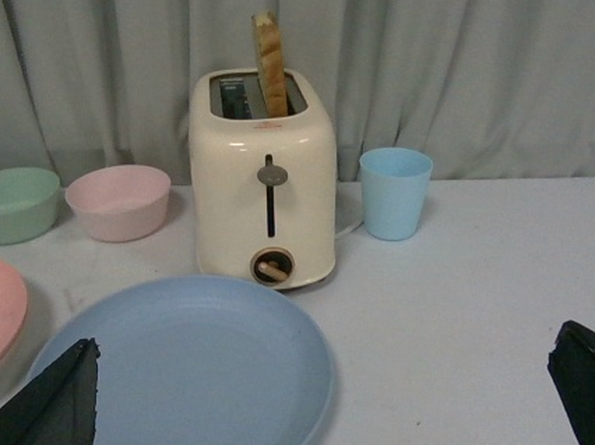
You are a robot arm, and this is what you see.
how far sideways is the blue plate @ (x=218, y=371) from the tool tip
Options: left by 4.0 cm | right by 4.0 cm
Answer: left by 4.0 cm
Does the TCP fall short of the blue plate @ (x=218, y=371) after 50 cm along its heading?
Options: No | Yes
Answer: No
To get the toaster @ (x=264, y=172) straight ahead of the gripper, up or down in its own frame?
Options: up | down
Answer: down
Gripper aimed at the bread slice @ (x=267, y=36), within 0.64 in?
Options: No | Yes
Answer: No
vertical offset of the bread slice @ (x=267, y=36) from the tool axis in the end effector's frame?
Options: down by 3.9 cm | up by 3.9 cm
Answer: down by 3.9 cm
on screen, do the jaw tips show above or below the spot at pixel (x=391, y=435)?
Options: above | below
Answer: above
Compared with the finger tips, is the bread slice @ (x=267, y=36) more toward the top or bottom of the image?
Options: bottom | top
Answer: top
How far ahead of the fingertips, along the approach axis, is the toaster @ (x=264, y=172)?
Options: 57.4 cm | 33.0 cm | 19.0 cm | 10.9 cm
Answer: 33.0 cm
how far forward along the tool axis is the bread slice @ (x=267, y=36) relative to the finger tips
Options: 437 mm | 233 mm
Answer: 437 mm
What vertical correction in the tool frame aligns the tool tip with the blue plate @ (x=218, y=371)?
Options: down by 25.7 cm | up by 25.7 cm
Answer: down by 25.7 cm
